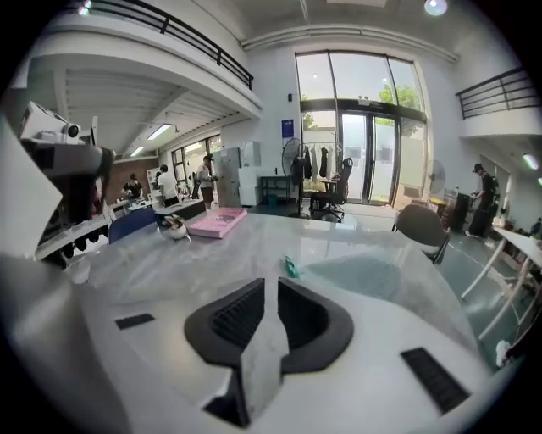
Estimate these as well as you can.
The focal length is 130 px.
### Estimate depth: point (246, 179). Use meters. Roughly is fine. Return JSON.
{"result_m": 3.19}

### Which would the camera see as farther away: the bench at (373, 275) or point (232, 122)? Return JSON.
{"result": "point (232, 122)"}

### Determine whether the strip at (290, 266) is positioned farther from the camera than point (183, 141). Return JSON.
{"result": false}

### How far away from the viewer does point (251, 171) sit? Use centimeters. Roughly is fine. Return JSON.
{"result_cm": 309}

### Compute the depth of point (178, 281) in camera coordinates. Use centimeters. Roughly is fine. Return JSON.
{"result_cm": 23}

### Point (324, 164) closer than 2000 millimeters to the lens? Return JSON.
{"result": false}

